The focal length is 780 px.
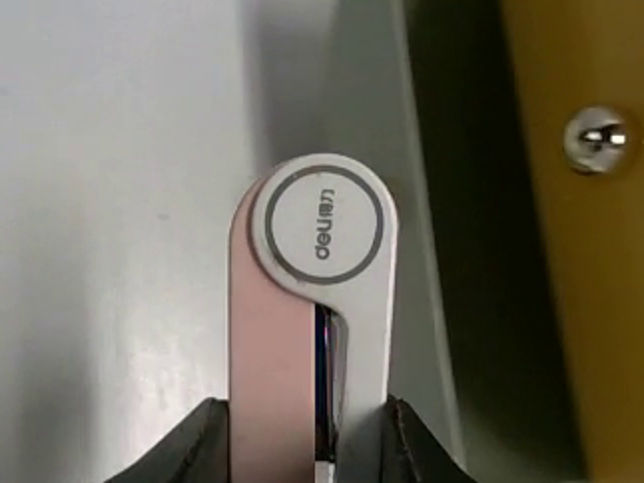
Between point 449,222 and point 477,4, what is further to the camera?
point 477,4

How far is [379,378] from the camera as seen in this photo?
0.137 meters

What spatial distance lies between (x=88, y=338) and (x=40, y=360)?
19 mm

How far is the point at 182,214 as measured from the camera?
31.8cm

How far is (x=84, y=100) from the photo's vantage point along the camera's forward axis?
31.6 centimetres

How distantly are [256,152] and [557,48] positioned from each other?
13.6 cm

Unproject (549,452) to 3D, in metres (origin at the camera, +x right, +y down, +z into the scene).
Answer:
(0.075, 0.069, 0.250)

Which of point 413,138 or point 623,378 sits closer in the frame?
point 623,378

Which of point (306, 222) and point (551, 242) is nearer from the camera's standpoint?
point (306, 222)

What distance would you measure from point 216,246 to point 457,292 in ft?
0.361

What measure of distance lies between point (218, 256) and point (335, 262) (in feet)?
0.615

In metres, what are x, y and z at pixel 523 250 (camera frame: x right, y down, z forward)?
(0.069, 0.003, 0.269)

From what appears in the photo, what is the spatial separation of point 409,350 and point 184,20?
0.584 ft

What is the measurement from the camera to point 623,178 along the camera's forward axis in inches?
8.94

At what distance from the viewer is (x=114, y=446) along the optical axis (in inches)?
11.17

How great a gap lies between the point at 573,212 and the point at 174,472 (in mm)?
178

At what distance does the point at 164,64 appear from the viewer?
13.11 inches

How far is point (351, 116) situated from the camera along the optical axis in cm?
30.1

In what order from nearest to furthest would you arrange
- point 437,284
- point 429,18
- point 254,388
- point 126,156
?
point 254,388
point 437,284
point 429,18
point 126,156

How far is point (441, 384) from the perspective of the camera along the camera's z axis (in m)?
0.236

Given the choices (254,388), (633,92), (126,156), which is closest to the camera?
(254,388)

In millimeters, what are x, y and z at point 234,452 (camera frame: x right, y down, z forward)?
(-16, 37, 136)

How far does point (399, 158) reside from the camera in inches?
10.27
